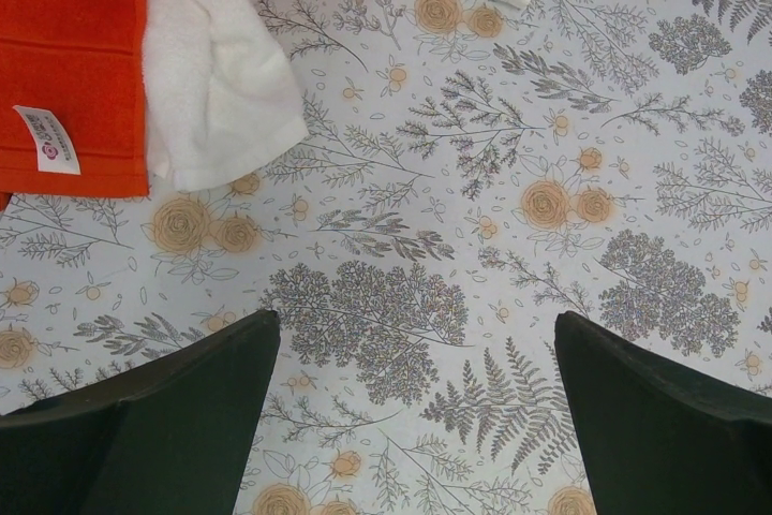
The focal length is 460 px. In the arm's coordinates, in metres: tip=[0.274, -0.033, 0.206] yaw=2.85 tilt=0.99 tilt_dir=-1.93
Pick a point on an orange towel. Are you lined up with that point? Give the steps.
Orange towel: at (54, 48)
Spot straight below the gripper: (393, 319)
Offset right in the picture ≈ -0.237 m
Offset up in the picture ≈ 0.182 m
Picture right, in the arm's axes = (cos(yaw), sin(yaw)) = (cos(2.85), sin(2.85)) = (-0.958, 0.287)
Picture up, in the arm's axes = (-sin(yaw), cos(yaw)) = (-0.287, -0.958)
Move = offset right * picture right + offset up * picture up = -0.237 * (-0.958, 0.287) + 0.182 * (-0.287, -0.958) = (0.175, -0.242) m
New position = tip + move = (0.274, -0.033) + (0.175, -0.242) = (0.449, -0.275) m
Length of the move = sqrt(0.175^2 + (-0.242)^2) = 0.299 m
Lined up (within 0.02 m)? 0.299 >= 0.02, so no
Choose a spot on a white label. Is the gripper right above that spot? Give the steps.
White label: at (57, 160)
Spot straight below the gripper: (393, 319)
Offset right in the picture ≈ -0.241 m
Offset up in the picture ≈ 0.109 m
Picture right, in the arm's axes = (cos(yaw), sin(yaw)) = (cos(2.85), sin(2.85)) = (-0.958, 0.287)
Picture up, in the arm's axes = (-sin(yaw), cos(yaw)) = (-0.287, -0.958)
Move = offset right * picture right + offset up * picture up = -0.241 * (-0.958, 0.287) + 0.109 * (-0.287, -0.958) = (0.200, -0.174) m
New position = tip + move = (0.274, -0.033) + (0.200, -0.174) = (0.474, -0.207) m
Length of the move = sqrt(0.200^2 + (-0.174)^2) = 0.265 m
Lined up (within 0.02 m)? 0.265 >= 0.02, so no
